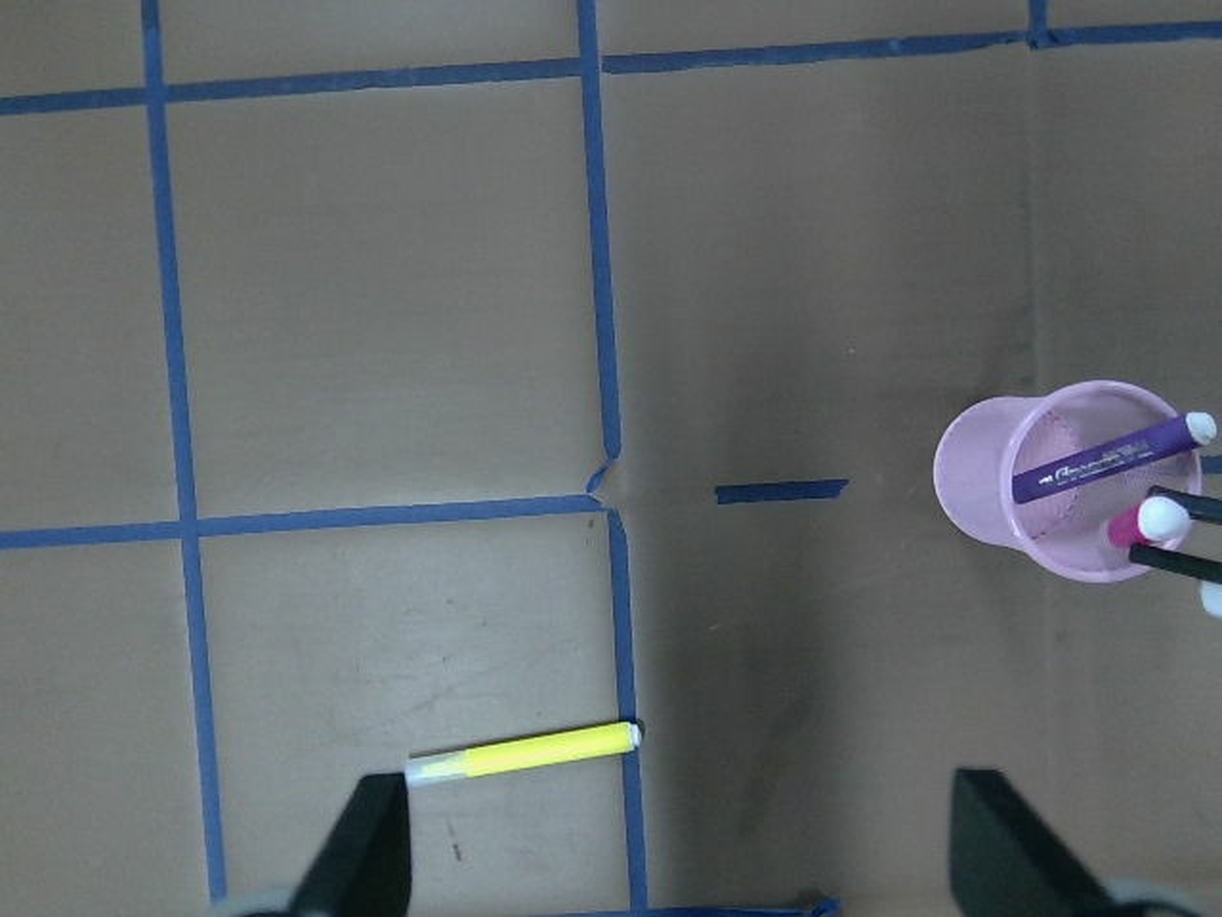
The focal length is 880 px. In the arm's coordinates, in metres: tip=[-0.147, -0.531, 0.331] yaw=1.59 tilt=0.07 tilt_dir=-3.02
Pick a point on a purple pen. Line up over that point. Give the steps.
Purple pen: at (1190, 430)
Spot straight below the gripper: (643, 541)
Offset right in the image: about 0.232 m
Offset up in the image: about 0.059 m
Image right, in the arm's axes = (cos(yaw), sin(yaw)) = (cos(1.59), sin(1.59)) = (-0.019, 1.000)
Image up, in the arm's axes = (-sin(yaw), cos(yaw)) = (-1.000, -0.019)
Move = offset right * image right + offset up * image up = 0.232 * (-0.019, 1.000) + 0.059 * (-1.000, -0.019) = (-0.063, 0.231) m
Target = tip + move = (-0.147, -0.531) + (-0.063, 0.231) = (-0.210, -0.300) m
Distance to move = sqrt((-0.063)^2 + 0.231^2) = 0.239 m
Lined up to begin with (within 0.02 m)? 0.239 >= 0.02, so no
